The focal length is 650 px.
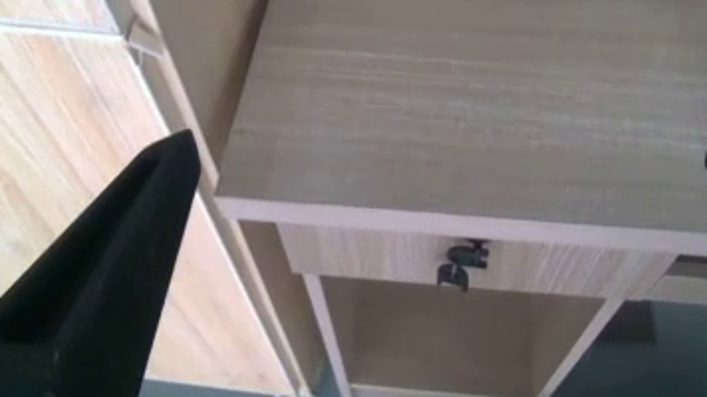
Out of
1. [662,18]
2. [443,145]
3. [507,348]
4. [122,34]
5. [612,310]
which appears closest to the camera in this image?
[122,34]

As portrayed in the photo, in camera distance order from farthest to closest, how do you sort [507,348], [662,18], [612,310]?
[507,348], [612,310], [662,18]

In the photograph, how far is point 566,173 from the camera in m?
0.42

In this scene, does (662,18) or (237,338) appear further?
(237,338)

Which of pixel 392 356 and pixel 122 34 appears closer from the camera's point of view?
pixel 122 34

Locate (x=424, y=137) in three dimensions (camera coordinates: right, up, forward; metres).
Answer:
(0.049, 0.041, 0.441)

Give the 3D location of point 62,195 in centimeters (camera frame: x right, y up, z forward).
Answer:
(-22.3, 0.2, 52.0)

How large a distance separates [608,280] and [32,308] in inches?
19.06

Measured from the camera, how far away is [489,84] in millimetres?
464

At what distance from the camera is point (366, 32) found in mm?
494

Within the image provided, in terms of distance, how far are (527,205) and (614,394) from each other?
77.0 cm

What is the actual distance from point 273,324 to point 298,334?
112 millimetres

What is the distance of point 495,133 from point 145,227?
362 millimetres

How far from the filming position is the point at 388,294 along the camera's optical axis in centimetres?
101.7

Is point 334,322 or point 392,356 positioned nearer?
point 334,322

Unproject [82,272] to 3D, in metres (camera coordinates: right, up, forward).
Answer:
(-0.039, -0.011, 0.098)

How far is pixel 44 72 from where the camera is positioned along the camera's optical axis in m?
0.39

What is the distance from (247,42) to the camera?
512 mm

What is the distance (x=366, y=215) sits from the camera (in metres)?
0.42

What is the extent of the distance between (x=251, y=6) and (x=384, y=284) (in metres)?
0.60

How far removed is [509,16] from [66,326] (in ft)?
1.54

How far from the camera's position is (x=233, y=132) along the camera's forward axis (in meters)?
0.45

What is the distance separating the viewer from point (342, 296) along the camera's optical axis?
797 millimetres
